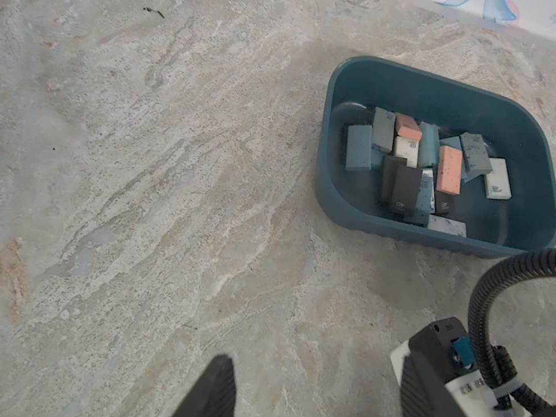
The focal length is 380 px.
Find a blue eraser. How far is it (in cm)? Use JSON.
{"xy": [360, 133], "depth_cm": 38.3}
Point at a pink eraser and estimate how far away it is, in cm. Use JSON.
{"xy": [449, 166], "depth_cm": 39.1}
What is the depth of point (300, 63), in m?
0.433
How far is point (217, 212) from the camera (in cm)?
34.1
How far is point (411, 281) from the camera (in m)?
0.366
